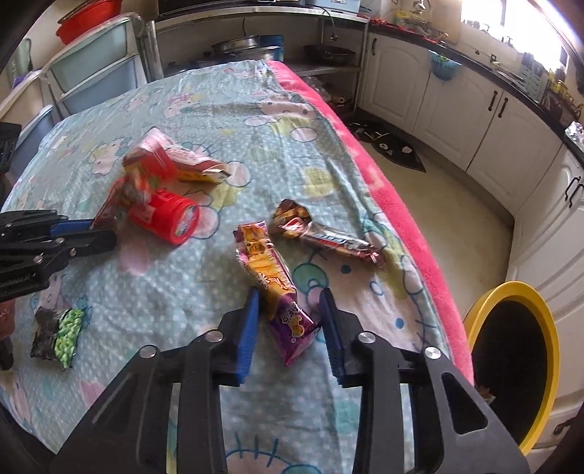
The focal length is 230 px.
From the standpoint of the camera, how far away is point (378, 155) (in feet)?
3.775

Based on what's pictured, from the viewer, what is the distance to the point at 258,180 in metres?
0.183

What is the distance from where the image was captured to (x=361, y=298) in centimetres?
12.7

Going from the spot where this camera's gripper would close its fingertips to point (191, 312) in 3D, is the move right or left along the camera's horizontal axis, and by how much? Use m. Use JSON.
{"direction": "left", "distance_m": 0.060}

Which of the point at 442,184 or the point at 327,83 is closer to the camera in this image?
the point at 442,184

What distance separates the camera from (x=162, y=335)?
0.360ft

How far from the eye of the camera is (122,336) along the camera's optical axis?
10.5cm

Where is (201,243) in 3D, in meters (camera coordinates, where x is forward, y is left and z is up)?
(0.148, 0.061, -0.003)

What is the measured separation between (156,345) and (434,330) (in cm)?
16.8

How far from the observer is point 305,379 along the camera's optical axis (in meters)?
0.101

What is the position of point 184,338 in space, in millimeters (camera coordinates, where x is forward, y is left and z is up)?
(110, 61, -57)

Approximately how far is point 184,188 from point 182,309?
0.108 metres

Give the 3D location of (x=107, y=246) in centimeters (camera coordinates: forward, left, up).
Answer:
(12.8, 13.9, -0.5)

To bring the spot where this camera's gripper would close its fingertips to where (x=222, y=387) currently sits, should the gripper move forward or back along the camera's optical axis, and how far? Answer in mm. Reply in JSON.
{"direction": "back", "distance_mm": 33}

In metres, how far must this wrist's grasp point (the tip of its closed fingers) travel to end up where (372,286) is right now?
0.050

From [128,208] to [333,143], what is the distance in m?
0.200

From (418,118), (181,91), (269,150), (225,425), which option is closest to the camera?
(225,425)

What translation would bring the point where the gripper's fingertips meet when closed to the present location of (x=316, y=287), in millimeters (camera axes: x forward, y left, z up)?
(2, -15, 8)

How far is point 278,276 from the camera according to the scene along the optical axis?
115 millimetres

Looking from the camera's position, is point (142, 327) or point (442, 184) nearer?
point (142, 327)

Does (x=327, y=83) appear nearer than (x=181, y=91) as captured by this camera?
No

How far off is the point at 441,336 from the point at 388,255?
0.214 feet

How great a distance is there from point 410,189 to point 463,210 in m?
0.351

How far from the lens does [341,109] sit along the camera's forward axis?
47.41 inches

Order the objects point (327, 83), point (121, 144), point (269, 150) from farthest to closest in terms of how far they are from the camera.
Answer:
point (327, 83) > point (121, 144) > point (269, 150)

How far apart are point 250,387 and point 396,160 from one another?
132.4 cm

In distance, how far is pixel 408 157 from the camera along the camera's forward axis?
1.145 metres
